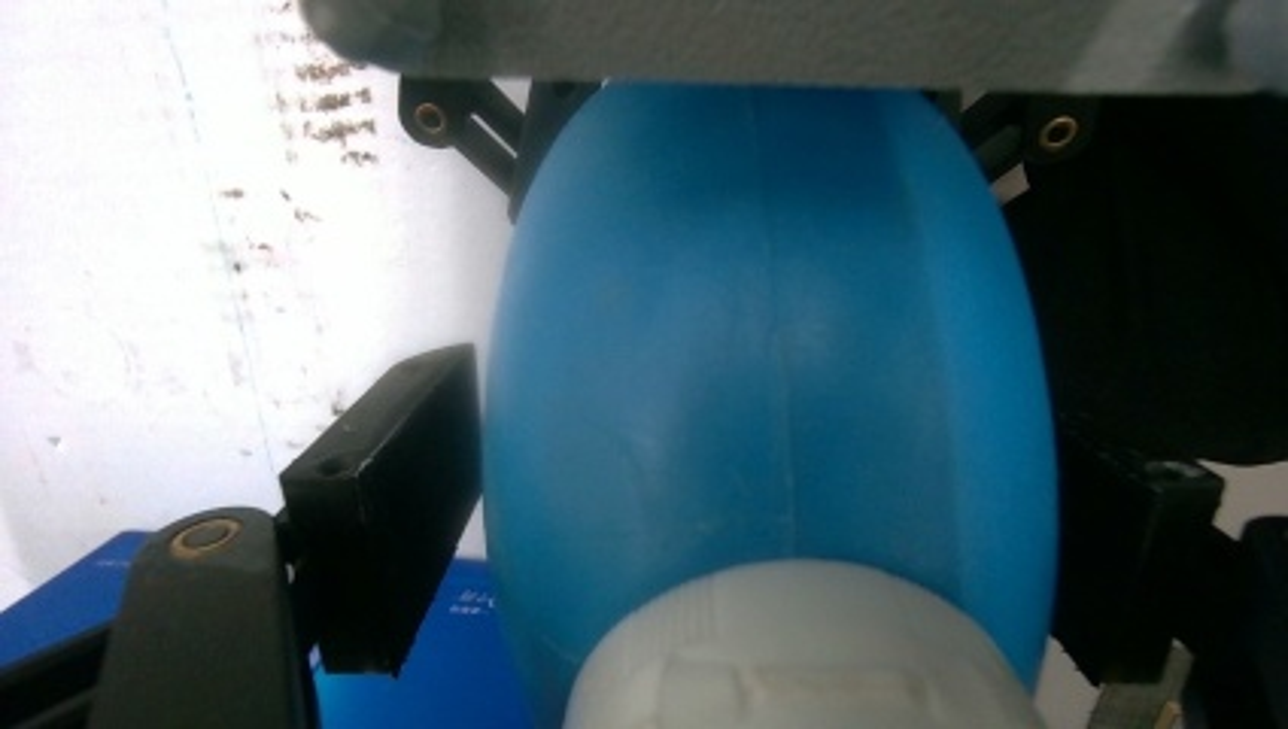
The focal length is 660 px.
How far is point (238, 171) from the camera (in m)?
0.272
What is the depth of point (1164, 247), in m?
0.359
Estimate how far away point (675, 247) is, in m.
0.061
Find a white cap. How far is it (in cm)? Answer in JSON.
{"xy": [794, 645], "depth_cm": 4.9}
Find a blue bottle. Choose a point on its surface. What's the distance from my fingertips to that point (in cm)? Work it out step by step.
Where the fingertips would meet: at (700, 408), depth ≈ 11.4 cm
Blue bottle: at (767, 387), depth ≈ 5.8 cm
Ahead = object depth - fingertip depth = 5.8 - 11.4 = -5.6 cm
Right of the fingertips ≈ 0.1 cm
Down from the fingertips ≈ -0.5 cm
Total distance = √(ahead² + right² + down²) = √((-5.6)² + 0.1² + (-0.5)²) = 5.6 cm
